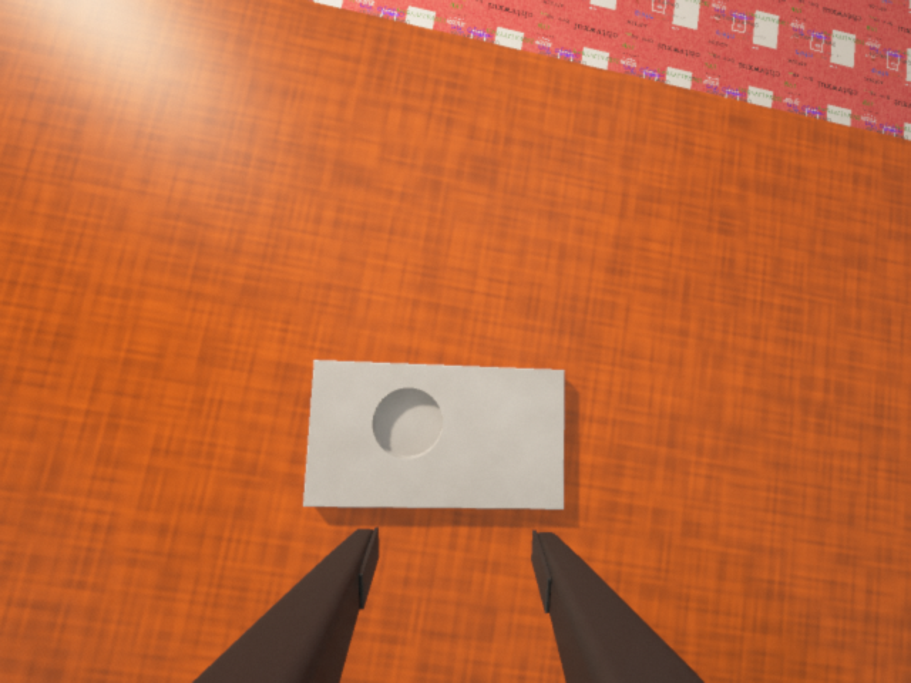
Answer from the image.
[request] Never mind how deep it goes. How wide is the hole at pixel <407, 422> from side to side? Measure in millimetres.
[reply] 42
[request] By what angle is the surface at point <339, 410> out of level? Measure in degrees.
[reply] 0
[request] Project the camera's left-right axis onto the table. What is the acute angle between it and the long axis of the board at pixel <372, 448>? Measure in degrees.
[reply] 2
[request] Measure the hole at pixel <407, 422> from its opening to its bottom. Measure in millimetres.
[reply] 8
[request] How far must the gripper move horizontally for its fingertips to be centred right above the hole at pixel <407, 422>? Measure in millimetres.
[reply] 26
